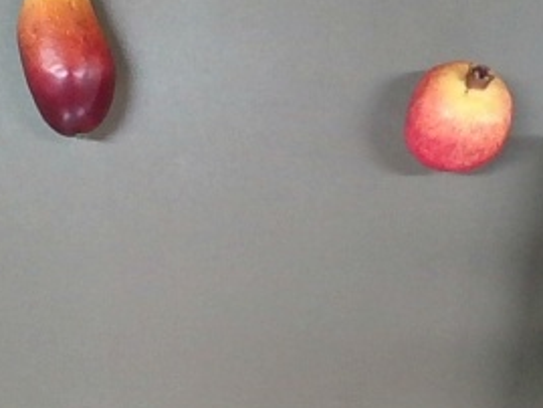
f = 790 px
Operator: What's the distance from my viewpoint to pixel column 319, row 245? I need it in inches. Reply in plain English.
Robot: Pixel column 319, row 245 appears at a camera distance of 24.8 inches.
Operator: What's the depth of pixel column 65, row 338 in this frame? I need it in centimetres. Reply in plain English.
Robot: Relative to the camera, pixel column 65, row 338 sits at a depth of 65.8 centimetres.
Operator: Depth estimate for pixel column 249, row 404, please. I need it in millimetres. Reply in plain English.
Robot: Along the camera's viewing axis, pixel column 249, row 404 is 648 millimetres out.
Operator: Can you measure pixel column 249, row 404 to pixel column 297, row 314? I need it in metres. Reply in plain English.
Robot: A string stretched from pixel column 249, row 404 to pixel column 297, row 314 would measure 0.089 metres.
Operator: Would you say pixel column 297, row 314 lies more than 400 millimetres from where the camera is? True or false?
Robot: true
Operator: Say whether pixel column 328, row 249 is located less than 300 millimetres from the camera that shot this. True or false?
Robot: false
